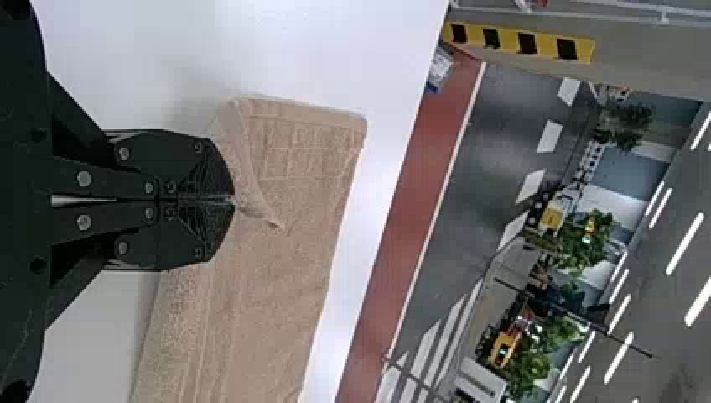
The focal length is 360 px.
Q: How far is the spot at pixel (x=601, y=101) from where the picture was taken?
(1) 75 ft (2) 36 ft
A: 2
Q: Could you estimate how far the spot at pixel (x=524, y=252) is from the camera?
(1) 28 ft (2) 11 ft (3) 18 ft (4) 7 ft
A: 1
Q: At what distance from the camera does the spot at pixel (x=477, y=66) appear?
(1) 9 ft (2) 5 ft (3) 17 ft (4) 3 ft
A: 1
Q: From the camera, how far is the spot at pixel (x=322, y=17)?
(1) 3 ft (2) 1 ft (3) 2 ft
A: 2
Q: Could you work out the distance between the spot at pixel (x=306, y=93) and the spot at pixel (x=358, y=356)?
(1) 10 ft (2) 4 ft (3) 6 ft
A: 1
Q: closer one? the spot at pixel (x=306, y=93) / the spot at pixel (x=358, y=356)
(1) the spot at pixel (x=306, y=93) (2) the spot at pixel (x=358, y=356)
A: 1
